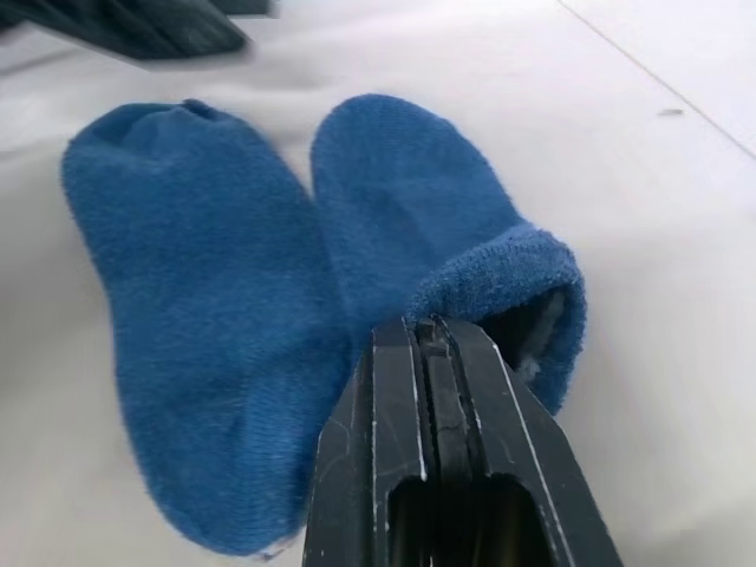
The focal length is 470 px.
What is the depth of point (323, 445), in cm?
6.1
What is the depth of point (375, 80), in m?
0.210
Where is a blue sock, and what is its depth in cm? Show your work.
Location: (427, 233)
Edges: (320, 215), (582, 282)
Size in the image = √((582 - 320)² + (282 - 215)²) = 270 px
Actual size ≈ 6.7 cm
Depth = focal length × actual size / size in the image = 470 × 6.7 / 270 = 11.7 cm
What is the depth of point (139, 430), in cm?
9.4
